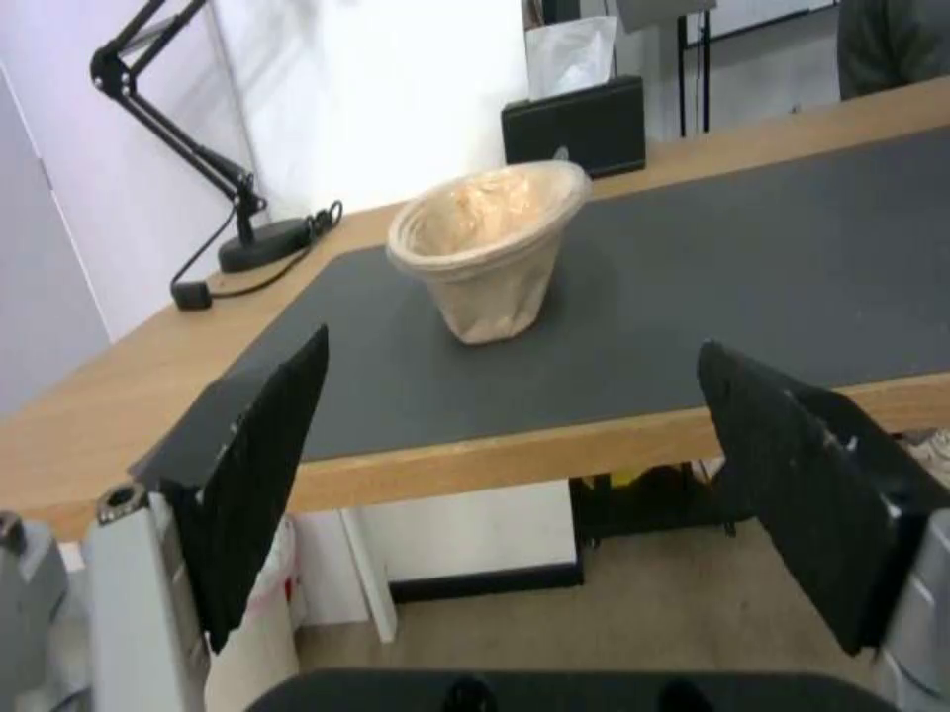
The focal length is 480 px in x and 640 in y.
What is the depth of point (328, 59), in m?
0.836
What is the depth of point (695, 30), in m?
2.281
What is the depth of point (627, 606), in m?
1.126
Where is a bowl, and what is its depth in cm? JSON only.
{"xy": [491, 246], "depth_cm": 28.7}
